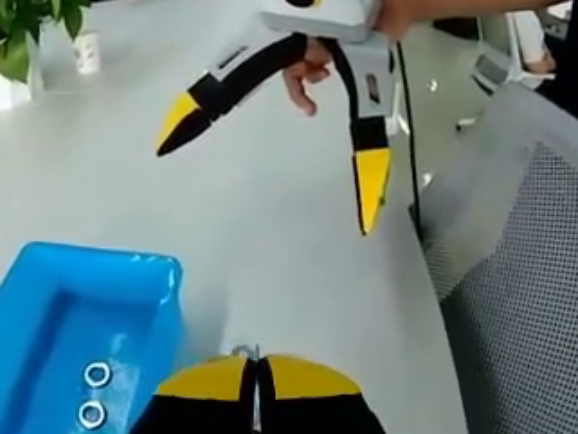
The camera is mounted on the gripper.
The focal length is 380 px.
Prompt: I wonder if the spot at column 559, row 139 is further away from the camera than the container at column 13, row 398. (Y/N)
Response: Y.

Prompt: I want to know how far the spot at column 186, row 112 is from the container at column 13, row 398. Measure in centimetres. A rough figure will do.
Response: I'd say 24 centimetres.

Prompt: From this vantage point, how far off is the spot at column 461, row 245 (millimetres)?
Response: Close to 332 millimetres.

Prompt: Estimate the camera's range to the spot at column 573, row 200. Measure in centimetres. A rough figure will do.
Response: Around 22 centimetres.

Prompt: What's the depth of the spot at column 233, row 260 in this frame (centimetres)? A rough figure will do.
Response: 30 centimetres, roughly.

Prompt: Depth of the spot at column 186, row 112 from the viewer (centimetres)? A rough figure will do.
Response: I'd estimate 25 centimetres.

